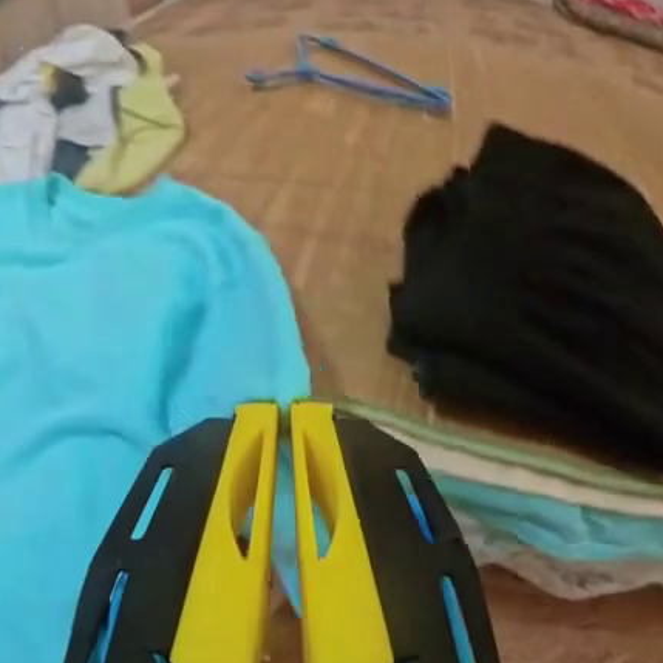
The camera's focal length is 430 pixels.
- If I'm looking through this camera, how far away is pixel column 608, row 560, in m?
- 0.325 meters
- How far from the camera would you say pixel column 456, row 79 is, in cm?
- 78.9 centimeters
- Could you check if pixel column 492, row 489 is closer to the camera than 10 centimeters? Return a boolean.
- false
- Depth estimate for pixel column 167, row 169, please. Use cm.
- 57.0 centimeters
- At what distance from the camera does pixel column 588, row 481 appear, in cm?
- 30.8 centimeters
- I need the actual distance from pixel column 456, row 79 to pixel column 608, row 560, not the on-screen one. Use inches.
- 33.1 inches
